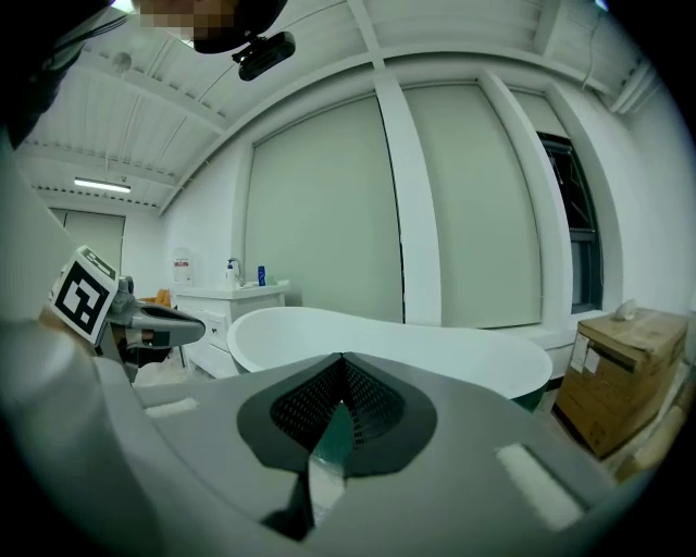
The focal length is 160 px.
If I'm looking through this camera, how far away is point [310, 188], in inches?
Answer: 49.0 inches
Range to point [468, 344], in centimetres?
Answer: 67.6 centimetres
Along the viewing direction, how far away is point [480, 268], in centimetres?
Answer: 83.8 centimetres
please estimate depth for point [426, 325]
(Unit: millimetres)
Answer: 841 millimetres
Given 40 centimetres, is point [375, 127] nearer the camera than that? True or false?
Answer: False
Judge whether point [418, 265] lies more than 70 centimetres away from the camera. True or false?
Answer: True
